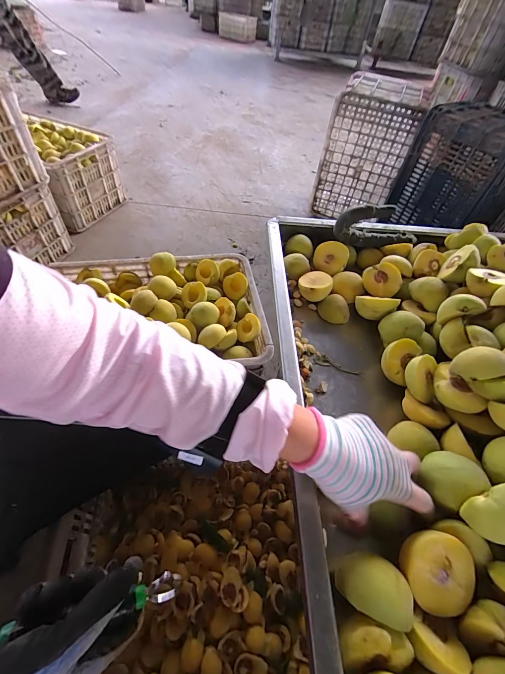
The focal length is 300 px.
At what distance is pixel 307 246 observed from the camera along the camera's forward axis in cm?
58.5

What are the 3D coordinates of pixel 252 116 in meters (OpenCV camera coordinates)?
(-0.002, -1.746, 2.354)

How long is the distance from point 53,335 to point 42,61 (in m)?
2.74

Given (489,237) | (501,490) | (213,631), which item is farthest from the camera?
(489,237)

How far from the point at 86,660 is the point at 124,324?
257mm

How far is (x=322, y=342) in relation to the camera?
0.48 m

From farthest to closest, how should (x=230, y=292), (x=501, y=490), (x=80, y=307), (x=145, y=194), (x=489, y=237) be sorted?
1. (x=145, y=194)
2. (x=230, y=292)
3. (x=489, y=237)
4. (x=501, y=490)
5. (x=80, y=307)

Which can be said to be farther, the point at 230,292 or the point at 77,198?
the point at 77,198

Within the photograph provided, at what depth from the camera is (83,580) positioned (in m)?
0.26

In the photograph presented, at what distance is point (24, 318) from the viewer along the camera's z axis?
0.18m

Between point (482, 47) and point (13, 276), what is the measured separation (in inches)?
75.69

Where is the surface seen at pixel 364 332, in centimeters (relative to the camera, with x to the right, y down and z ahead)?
(19.1, -0.8, 50.7)

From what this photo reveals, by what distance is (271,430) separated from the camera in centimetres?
24.7

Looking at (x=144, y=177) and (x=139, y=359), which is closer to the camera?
(x=139, y=359)

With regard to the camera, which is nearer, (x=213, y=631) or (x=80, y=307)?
(x=80, y=307)

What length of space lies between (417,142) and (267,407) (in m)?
1.25

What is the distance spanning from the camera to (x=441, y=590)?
0.860 feet

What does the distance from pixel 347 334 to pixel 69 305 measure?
16.33 inches

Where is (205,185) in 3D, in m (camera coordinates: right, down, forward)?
(-0.257, -0.822, 1.609)

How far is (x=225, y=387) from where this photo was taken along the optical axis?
25.2 centimetres

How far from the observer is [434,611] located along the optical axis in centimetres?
25.6

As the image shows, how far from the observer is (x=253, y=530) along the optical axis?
1.686ft

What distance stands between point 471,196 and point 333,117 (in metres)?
0.60
